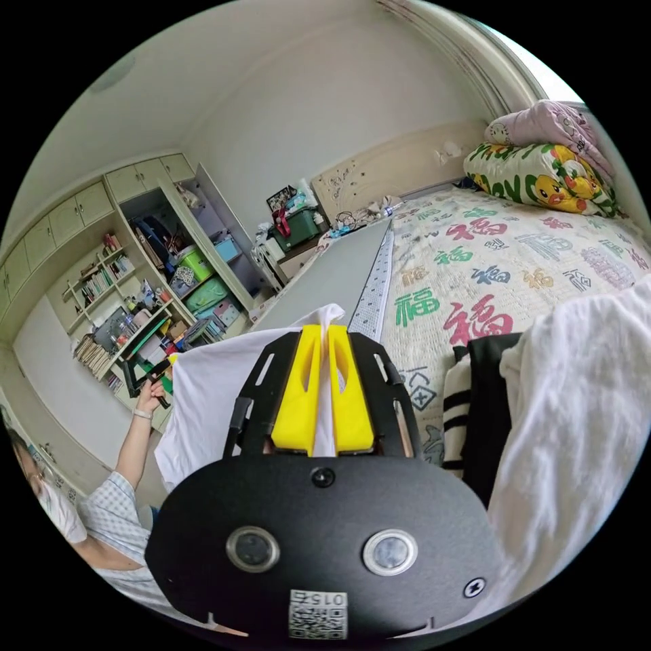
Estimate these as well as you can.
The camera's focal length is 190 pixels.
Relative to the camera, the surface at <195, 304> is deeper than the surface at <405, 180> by 71 cm.
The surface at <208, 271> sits 269 cm from the camera.
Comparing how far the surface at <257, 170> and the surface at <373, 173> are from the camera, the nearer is the surface at <373, 173>.
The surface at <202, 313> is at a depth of 264 cm.
